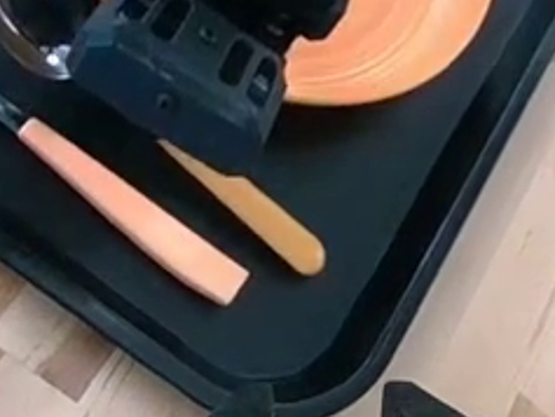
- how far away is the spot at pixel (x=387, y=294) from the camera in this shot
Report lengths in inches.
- 14.1 in.
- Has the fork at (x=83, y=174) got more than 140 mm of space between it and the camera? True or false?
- True.
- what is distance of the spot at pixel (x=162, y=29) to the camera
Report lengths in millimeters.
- 202 mm.
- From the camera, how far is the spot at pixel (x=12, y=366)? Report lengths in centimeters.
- 29.2 cm.
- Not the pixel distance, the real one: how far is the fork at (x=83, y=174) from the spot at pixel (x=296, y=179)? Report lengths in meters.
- 0.103 m.
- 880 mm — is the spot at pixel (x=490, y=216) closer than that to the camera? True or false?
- True.
